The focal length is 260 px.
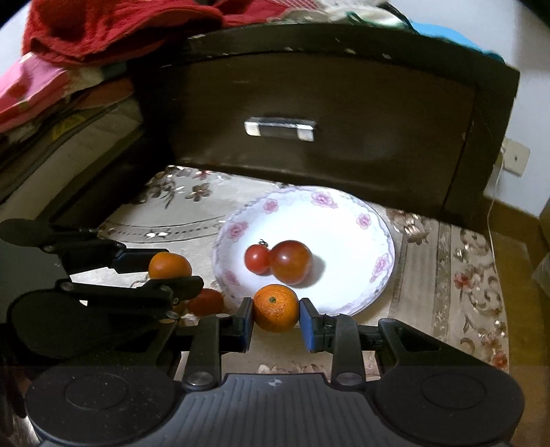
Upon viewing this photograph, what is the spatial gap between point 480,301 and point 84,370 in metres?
0.31

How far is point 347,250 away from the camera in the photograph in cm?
26.3

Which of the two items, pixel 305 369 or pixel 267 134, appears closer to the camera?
pixel 305 369

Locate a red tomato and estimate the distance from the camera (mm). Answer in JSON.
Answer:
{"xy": [205, 302], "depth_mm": 224}

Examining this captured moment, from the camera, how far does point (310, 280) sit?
246 mm

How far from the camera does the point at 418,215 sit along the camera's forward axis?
28.6 cm

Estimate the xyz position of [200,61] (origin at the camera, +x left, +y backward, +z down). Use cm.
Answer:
(10.0, -26.2, -23.9)

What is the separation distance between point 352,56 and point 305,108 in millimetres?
87

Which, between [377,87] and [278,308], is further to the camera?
[377,87]

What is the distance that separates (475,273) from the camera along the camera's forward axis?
225 mm

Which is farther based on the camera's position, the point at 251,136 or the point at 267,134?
the point at 251,136

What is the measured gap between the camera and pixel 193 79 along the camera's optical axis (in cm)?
28.7

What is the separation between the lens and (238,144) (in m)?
0.35

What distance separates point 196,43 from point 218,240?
0.26 meters

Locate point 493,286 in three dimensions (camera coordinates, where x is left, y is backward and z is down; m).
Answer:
(-0.247, -0.208, 0.050)

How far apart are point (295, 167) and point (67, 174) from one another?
0.35 metres

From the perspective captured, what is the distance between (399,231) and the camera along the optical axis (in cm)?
27.7

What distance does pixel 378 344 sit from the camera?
0.08 metres
